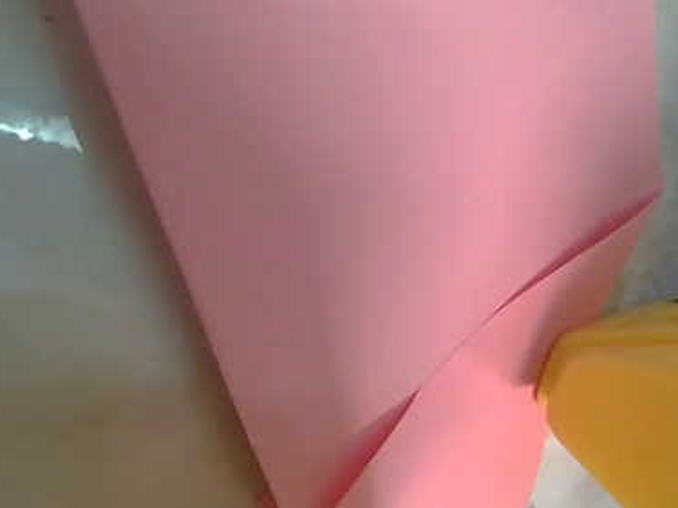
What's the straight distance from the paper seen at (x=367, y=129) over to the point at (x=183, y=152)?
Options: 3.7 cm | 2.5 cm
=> 2.5 cm
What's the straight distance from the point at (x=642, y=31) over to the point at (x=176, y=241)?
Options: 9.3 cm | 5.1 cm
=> 9.3 cm
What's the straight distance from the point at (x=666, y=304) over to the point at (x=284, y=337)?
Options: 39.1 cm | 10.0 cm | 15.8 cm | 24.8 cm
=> 10.0 cm
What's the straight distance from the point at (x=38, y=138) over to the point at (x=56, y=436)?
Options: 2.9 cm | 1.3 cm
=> 2.9 cm
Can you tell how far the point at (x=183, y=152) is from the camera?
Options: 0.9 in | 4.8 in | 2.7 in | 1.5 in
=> 2.7 in
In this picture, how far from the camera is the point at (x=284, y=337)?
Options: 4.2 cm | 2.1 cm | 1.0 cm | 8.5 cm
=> 8.5 cm
